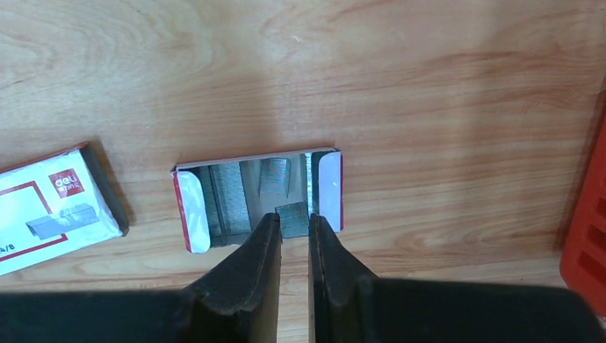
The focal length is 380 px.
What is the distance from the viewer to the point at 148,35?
14.1 centimetres

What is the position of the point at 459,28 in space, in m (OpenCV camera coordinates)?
(0.067, -0.061, 0.162)

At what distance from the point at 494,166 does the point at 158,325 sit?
18.9 cm

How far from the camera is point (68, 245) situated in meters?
0.15

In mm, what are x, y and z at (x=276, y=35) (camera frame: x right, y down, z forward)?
(-11, -54, 150)

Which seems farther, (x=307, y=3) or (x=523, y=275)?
(x=523, y=275)

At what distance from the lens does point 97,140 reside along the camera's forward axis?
0.489ft

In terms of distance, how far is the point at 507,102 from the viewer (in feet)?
0.58

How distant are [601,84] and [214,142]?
0.18 meters

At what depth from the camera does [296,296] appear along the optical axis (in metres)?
0.19

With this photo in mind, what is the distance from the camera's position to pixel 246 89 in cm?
15.4

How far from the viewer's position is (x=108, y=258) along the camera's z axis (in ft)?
0.54

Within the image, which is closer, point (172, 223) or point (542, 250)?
point (172, 223)

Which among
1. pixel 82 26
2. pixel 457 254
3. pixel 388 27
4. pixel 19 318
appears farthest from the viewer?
pixel 457 254

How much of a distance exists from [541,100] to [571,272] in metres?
0.09

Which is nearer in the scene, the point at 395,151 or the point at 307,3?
the point at 307,3

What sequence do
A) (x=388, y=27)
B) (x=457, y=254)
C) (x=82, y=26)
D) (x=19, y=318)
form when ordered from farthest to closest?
(x=457, y=254)
(x=388, y=27)
(x=82, y=26)
(x=19, y=318)

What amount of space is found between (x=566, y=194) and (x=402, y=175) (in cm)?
9.5

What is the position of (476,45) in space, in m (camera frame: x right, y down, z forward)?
(0.075, -0.055, 0.166)

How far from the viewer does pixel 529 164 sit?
19.1cm

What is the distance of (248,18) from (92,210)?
0.10 meters

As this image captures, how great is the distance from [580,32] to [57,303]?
0.22m

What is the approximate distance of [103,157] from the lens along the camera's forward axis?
152mm
